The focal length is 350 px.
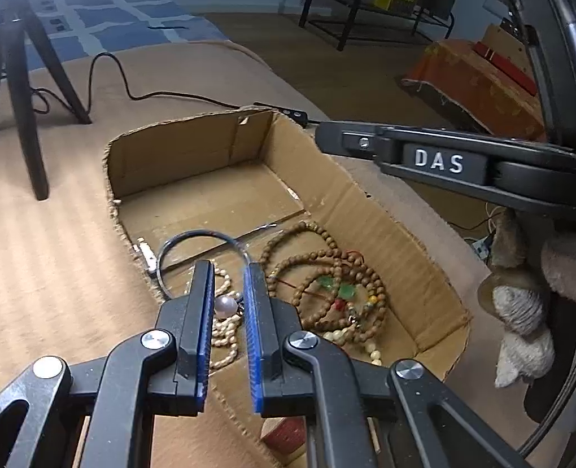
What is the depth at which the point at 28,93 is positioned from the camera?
20.5 cm

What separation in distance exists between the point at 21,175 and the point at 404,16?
2.320 metres

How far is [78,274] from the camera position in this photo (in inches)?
8.56

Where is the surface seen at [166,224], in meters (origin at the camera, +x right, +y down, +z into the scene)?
(-0.094, -0.006, 0.261)

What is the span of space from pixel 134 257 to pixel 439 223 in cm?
34.1

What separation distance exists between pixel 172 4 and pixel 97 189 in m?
0.638

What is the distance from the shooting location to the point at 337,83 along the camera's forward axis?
133.3cm

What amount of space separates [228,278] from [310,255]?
0.070 meters

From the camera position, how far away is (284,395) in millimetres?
73

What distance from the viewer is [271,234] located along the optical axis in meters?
0.290

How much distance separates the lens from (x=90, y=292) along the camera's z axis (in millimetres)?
213

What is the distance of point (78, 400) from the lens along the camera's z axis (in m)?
0.062

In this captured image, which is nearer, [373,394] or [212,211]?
[373,394]

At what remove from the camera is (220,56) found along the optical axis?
19.21 inches

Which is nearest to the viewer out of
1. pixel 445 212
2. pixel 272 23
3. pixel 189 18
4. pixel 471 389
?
pixel 471 389

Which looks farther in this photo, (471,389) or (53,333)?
(471,389)

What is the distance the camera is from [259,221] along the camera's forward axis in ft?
0.966

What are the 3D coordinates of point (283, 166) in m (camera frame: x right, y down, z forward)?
(-0.004, -0.063, 0.325)

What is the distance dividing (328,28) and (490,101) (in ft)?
3.442

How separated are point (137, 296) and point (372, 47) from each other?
2.068m

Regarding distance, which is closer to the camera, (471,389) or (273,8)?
(471,389)

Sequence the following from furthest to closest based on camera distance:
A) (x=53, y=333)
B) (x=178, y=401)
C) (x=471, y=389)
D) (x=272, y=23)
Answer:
1. (x=272, y=23)
2. (x=471, y=389)
3. (x=53, y=333)
4. (x=178, y=401)

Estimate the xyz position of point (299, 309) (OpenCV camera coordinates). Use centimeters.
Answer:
(0.9, 5.6, 25.6)
